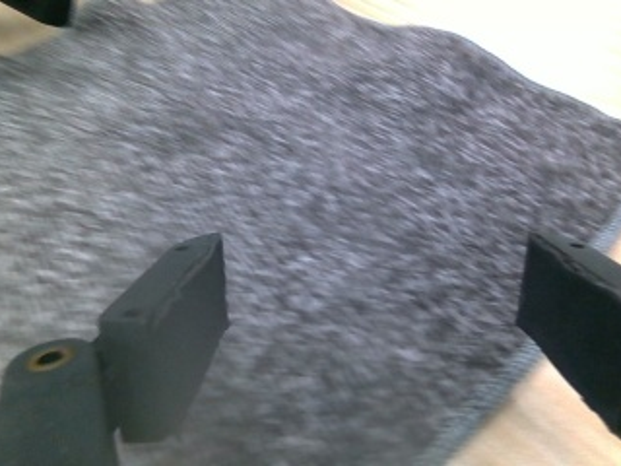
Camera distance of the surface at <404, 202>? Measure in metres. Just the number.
0.162
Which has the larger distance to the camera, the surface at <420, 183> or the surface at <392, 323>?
surface at <420, 183>
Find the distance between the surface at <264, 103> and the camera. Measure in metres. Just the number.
0.209
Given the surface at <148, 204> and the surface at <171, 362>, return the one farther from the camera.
surface at <148, 204>
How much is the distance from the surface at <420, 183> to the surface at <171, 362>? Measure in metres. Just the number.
0.125
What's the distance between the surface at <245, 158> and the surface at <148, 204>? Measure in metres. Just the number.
0.044
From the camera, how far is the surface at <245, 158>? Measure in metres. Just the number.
0.185
